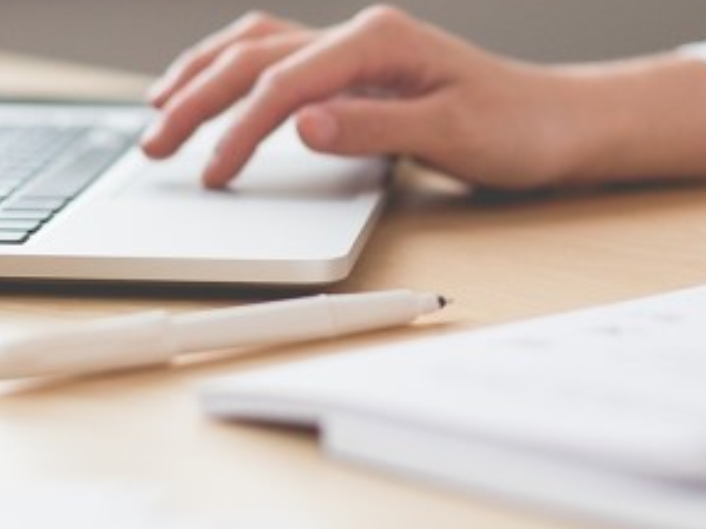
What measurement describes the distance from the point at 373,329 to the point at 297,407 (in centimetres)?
13

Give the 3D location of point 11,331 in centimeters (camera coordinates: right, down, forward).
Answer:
(-11, 2, 70)

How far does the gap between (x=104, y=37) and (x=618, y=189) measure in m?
0.78

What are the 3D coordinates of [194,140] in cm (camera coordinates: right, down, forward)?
(-7, -6, 101)

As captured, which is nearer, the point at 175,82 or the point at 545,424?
the point at 545,424

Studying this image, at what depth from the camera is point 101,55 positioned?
5.56ft

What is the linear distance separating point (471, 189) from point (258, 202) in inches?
5.5

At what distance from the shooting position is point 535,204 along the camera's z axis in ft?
3.11

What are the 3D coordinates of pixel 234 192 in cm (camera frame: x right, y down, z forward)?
(-5, -3, 89)

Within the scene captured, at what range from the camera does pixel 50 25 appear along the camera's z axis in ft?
5.45

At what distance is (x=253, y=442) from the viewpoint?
0.58 meters

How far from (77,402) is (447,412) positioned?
129mm

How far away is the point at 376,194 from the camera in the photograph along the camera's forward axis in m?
0.90

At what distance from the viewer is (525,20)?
1899 millimetres

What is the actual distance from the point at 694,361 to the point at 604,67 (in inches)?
18.2

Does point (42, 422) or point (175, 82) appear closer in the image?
point (42, 422)

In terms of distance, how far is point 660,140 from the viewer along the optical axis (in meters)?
0.98

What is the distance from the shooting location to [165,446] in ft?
1.89

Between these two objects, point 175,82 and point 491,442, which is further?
point 175,82

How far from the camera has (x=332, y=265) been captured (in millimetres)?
750

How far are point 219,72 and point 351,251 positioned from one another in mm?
170
